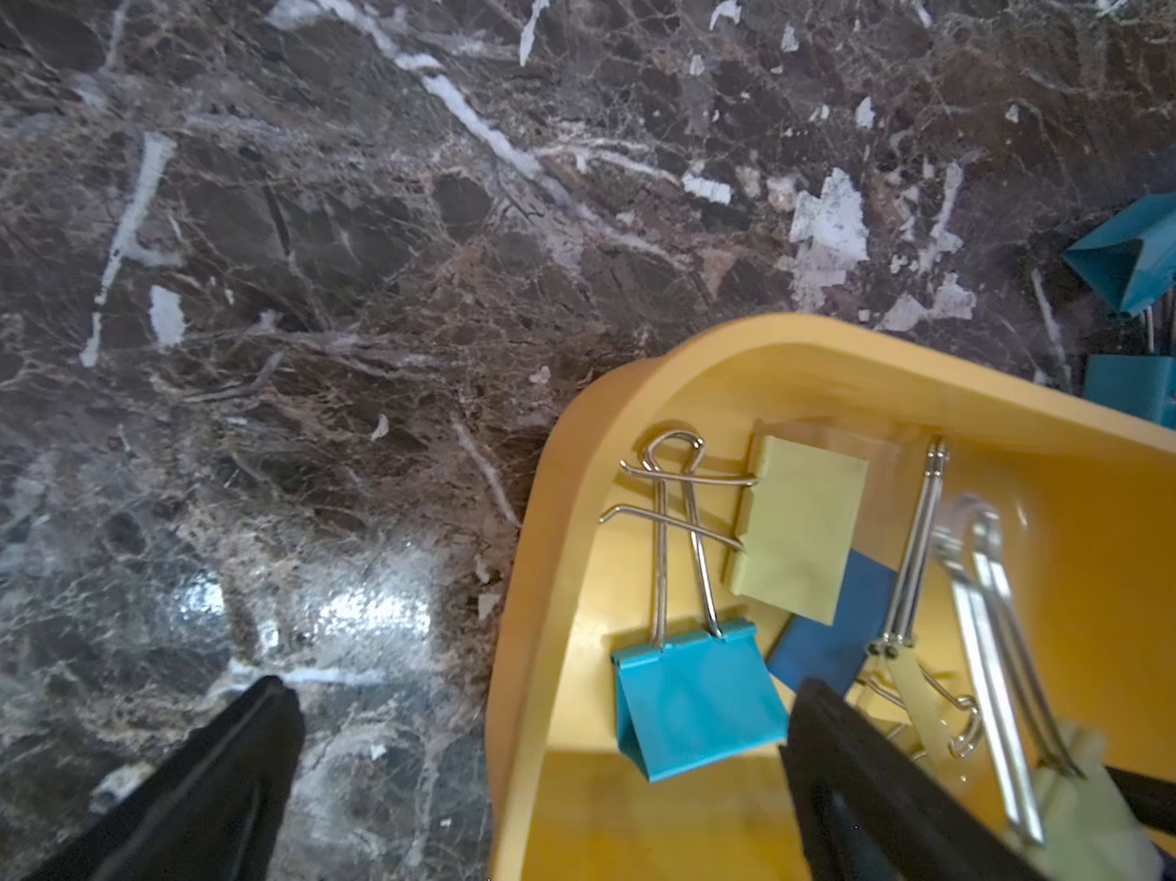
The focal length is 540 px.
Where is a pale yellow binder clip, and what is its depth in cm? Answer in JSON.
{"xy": [797, 526], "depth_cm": 17.1}
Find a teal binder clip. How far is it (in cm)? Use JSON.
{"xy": [702, 699], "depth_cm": 16.5}
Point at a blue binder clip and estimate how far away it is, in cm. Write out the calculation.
Position in the image: (838, 625)
Endpoints: (806, 678), (876, 561)
Size in pixels = sqrt((876 - 806)**2 + (678 - 561)**2) = 136 px
Physical size ~ 4.5 cm
Depth = focal length * physical size / size in pixels = 540 * 4.5 / 136 = 17.9 cm
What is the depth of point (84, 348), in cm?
12.9
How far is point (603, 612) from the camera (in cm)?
17.0
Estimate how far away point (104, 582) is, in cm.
13.4
